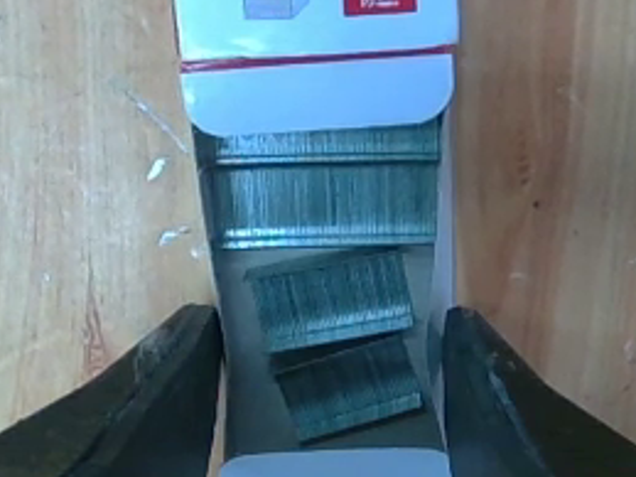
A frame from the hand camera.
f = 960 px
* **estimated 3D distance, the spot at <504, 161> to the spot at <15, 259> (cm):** 7.8
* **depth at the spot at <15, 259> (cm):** 15.4
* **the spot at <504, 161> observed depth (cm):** 14.5
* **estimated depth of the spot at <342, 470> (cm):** 14.8
